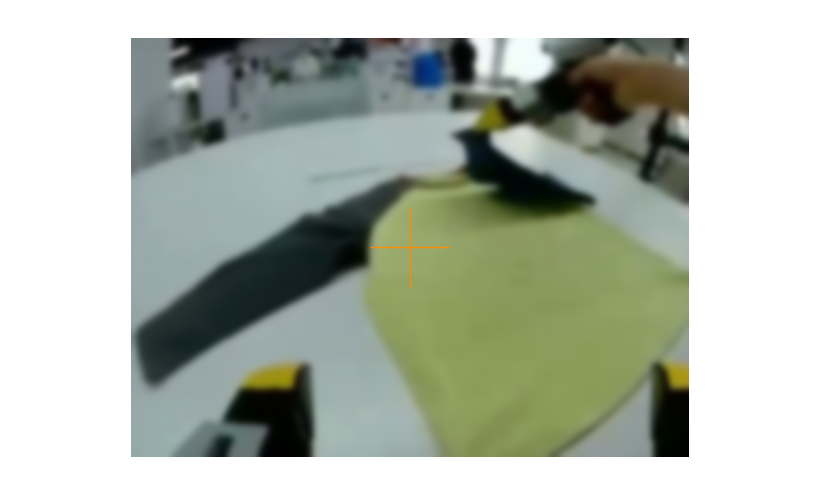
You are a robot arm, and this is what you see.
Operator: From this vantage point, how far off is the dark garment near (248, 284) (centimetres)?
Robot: 28.1
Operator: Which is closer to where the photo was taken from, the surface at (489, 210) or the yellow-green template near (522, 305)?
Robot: yellow-green template near (522, 305)
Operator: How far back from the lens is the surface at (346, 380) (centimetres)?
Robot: 19.8
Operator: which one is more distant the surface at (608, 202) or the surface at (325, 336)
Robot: surface at (608, 202)
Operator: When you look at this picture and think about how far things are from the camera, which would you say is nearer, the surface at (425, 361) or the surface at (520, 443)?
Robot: surface at (520, 443)
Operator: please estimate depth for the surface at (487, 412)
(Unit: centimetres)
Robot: 16.5
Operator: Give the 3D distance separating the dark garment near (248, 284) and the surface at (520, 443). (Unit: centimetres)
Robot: 29.0
